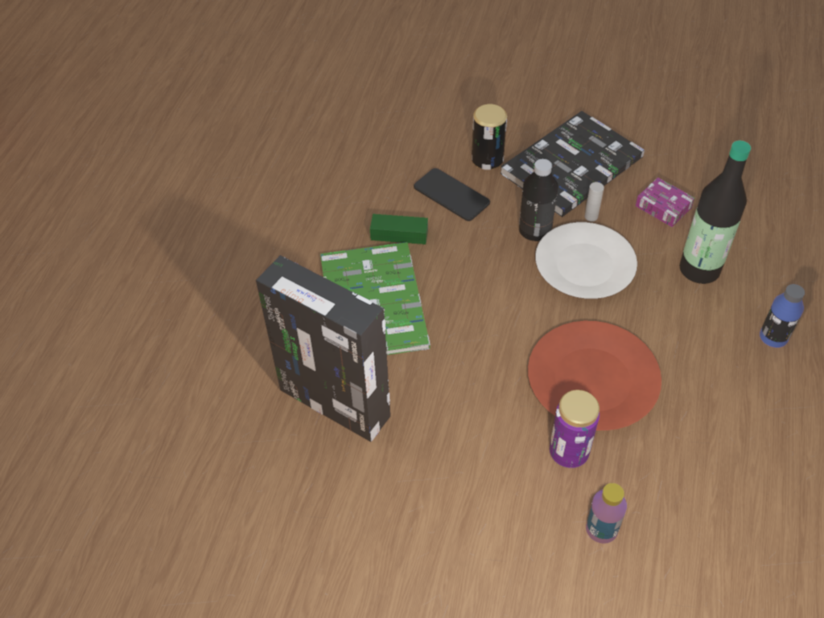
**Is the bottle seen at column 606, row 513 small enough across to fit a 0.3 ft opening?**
yes

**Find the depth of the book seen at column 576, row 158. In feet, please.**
6.4 ft

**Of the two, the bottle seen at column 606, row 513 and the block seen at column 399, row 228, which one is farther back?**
the block

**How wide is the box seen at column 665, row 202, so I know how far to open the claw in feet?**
0.3 ft

